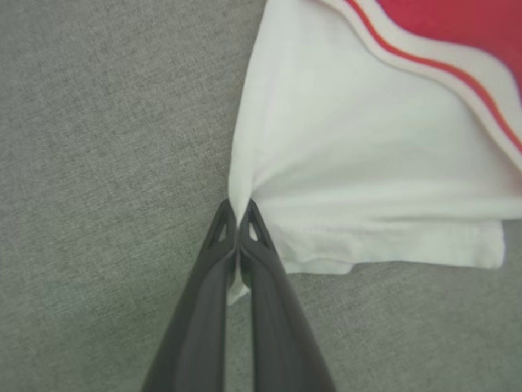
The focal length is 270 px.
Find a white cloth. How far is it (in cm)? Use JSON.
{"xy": [379, 179], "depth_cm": 11.1}
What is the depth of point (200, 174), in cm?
11.1
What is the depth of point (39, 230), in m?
0.113
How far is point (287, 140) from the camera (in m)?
0.110
